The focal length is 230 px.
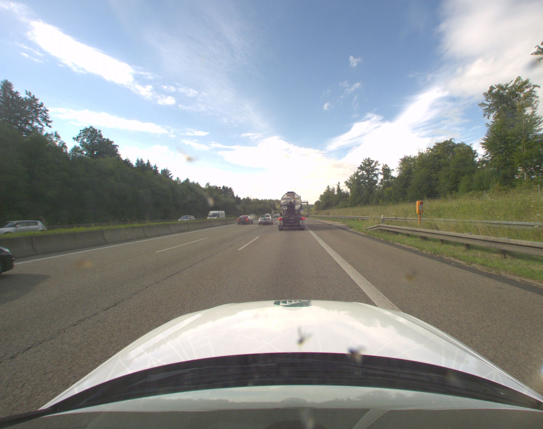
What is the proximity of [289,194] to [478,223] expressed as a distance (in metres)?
13.8

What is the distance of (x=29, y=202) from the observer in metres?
30.9

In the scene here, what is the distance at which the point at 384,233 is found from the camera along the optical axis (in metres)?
13.3

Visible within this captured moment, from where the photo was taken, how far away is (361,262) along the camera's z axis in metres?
6.75

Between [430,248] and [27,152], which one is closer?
[430,248]

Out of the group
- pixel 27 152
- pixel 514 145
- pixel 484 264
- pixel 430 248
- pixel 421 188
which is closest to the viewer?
pixel 484 264

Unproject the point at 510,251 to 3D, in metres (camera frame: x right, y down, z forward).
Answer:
(6.44, 0.98, 5.68)

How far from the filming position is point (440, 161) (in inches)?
2266

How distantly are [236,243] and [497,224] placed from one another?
12361 millimetres

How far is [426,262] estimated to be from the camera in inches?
256

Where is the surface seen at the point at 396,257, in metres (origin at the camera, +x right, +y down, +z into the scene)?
(4.19, 1.40, 7.33)

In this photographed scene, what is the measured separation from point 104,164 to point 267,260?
46321 millimetres

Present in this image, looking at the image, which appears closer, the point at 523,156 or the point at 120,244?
the point at 120,244

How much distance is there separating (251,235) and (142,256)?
870 cm

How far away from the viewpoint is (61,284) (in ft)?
19.0

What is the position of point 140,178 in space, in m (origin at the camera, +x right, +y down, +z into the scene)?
(-28.54, -7.92, 53.08)

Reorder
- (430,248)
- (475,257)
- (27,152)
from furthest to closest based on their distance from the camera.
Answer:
(27,152)
(430,248)
(475,257)

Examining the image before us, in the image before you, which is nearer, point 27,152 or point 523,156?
point 27,152

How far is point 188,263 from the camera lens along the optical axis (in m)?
7.60

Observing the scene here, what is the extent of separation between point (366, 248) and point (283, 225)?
12025 millimetres

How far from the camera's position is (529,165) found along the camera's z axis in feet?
132

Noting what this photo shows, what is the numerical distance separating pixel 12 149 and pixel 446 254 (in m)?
42.8

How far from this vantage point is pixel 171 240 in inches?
589
